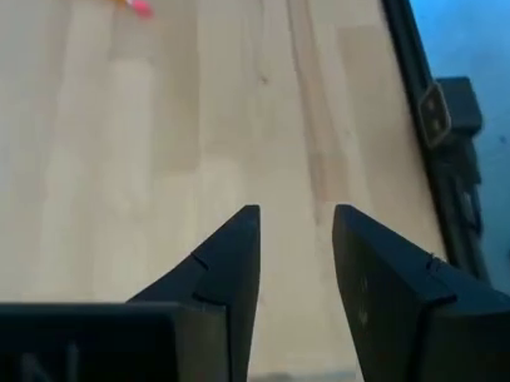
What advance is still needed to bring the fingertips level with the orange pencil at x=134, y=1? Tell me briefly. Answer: About 15.0 in.
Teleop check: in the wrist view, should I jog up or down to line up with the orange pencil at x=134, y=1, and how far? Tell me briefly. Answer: Should be 2.7 in up.
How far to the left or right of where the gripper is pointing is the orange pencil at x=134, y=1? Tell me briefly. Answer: It's 5.8 in to the left.
